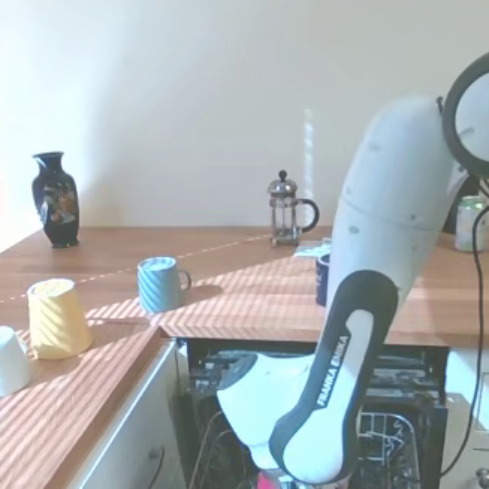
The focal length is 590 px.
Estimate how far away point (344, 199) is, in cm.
61.6
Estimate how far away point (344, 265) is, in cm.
60.0
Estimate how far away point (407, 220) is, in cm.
57.6
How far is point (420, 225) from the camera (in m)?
0.581
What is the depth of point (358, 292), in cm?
58.2
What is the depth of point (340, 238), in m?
0.613
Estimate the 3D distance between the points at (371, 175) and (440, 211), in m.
0.078
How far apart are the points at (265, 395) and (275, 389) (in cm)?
1.5
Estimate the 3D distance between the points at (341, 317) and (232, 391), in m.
0.204
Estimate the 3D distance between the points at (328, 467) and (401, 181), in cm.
30.6
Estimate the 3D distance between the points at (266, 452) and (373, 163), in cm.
38.6
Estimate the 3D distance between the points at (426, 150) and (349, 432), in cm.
29.5
